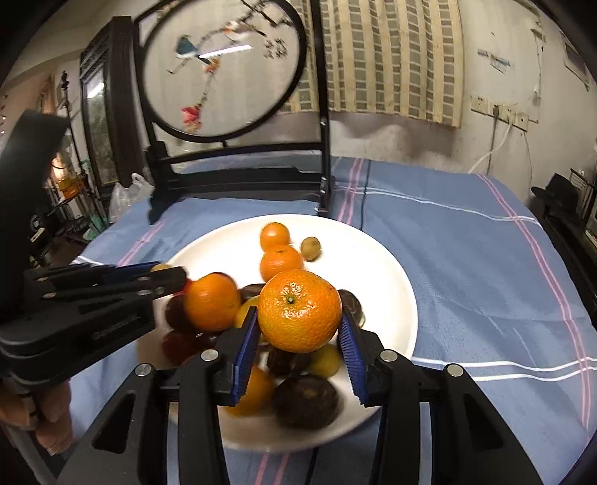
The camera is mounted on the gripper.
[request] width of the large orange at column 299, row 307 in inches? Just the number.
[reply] 1.6
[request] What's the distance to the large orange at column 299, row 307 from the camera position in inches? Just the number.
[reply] 3.9
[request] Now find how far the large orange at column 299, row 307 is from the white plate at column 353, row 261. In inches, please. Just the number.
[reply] 6.0
